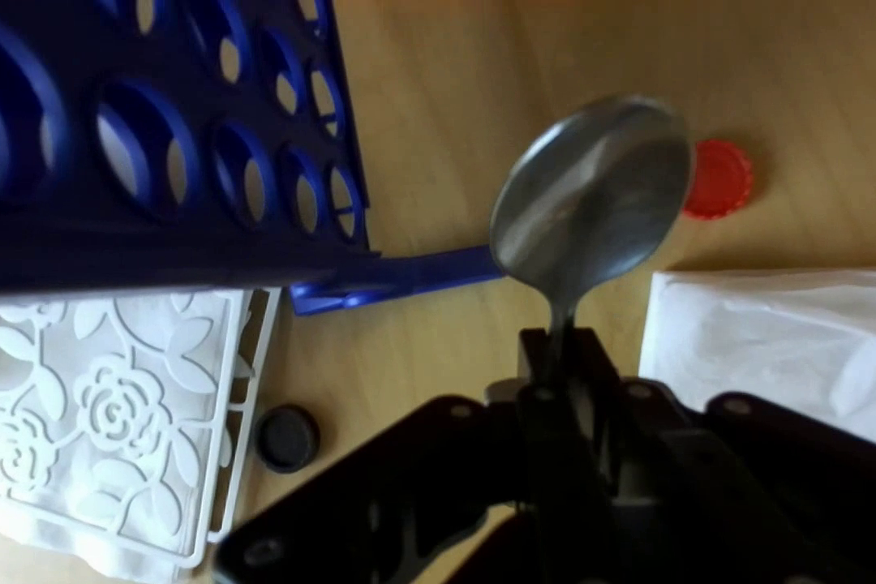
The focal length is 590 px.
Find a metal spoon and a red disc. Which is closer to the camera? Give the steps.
Metal spoon: pixel (596, 195), depth ≈ 13.6 cm
Red disc: pixel (719, 178), depth ≈ 24.2 cm
Depths: 13.6 < 24.2
Closer: metal spoon
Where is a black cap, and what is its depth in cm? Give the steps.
Position in the image: (286, 439)
Endpoints: (287, 403), (287, 474)
Apparent size = 474 - 403 = 71 px
Real size ≈ 3.3 cm
Distance = focal length * real size / apparent size = 590 * 3.3 / 71 = 27.4 cm
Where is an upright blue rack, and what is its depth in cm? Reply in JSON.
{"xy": [199, 235], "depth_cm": 12.0}
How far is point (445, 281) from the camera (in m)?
0.253
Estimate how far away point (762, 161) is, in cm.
24.1
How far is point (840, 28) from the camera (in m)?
0.233
